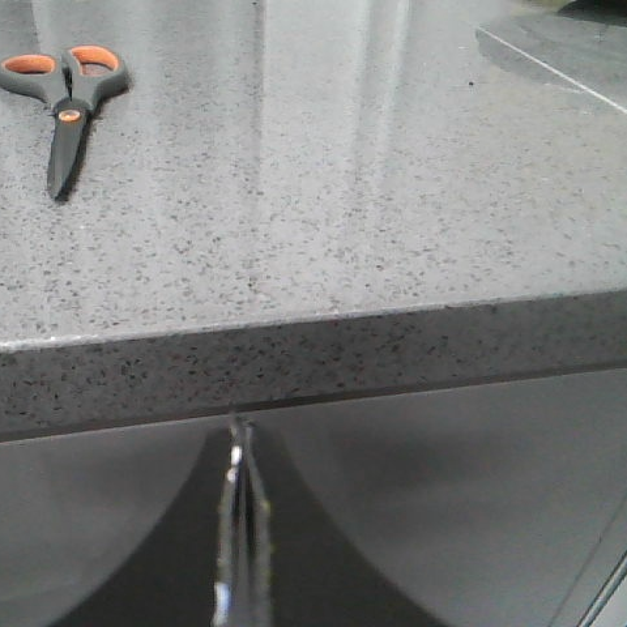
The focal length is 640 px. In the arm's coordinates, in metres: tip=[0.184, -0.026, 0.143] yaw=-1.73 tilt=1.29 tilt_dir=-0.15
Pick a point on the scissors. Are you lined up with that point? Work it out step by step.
Scissors: at (62, 99)
Where the gripper would land if lowered straight down: (254, 595)
Offset right in the picture ≈ -0.097 m
Offset up in the picture ≈ 0.280 m
Picture right, in the arm's axes = (cos(yaw), sin(yaw)) = (cos(-1.73), sin(-1.73)) = (-0.159, -0.987)
Picture up, in the arm's axes = (-sin(yaw), cos(yaw)) = (0.987, -0.159)
Move = offset right · picture right + offset up · picture up = -0.097 · (-0.159, -0.987) + 0.280 · (0.987, -0.159) = (0.292, 0.051) m
Goal = tip + move = (0.184, -0.026) + (0.292, 0.051) = (0.476, 0.025) m
Distance to move = √(0.292² + 0.051²) = 0.296 m
Lined up (within 0.02 m)? 0.296 ≥ 0.02, so no
